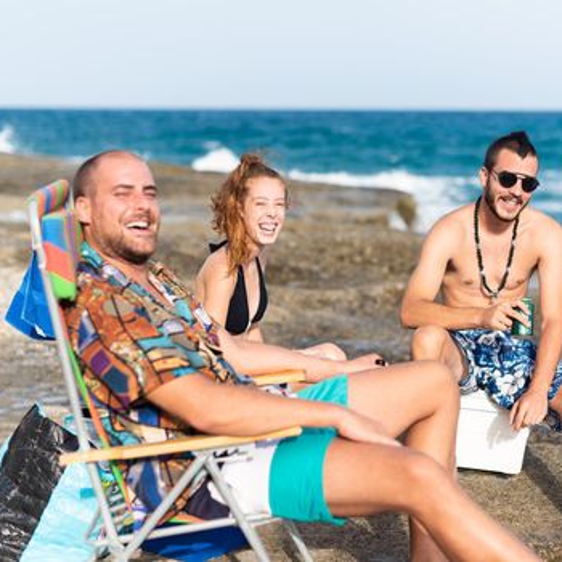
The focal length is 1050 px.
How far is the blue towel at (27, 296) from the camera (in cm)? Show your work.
Edge pixels: (32, 252), (51, 341)
Real size ≈ 25.3 cm
Apparent size = √((51 - 32)² + (341 - 252)²) = 91 px
Depth = focal length · real size / apparent size = 1050 · 25.3 / 91 = 291.9 cm
